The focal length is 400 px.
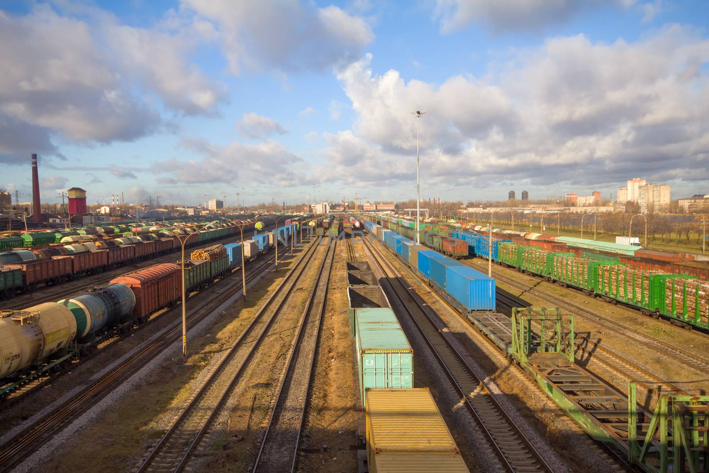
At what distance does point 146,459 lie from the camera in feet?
40.3

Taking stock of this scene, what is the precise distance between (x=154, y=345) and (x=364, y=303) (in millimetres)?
12984

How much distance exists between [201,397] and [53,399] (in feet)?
19.2

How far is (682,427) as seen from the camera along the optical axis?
9719 millimetres

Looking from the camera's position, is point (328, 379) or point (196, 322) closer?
point (328, 379)

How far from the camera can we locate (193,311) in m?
31.3

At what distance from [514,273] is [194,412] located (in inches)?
1596

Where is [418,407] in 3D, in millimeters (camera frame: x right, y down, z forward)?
(1779, 4707, 11062)

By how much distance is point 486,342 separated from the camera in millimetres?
22766

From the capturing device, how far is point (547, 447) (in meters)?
12.8

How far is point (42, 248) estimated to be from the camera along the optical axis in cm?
4944

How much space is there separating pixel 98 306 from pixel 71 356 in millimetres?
2745

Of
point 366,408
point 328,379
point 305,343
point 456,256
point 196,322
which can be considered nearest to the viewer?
point 366,408

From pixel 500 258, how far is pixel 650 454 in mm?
42080

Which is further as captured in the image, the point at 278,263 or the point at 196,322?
the point at 278,263

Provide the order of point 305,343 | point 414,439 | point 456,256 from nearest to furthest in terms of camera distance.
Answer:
point 414,439 → point 305,343 → point 456,256

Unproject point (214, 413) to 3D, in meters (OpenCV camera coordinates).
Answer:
(-5.32, 6.72, 15.20)

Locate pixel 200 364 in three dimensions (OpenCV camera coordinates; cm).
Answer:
(-807, 667, 2095)

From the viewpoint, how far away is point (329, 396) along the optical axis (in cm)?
1691

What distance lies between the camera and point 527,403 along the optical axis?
15.7 metres

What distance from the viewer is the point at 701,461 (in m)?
10.3

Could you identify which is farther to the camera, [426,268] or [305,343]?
[426,268]

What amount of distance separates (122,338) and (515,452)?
22216 mm
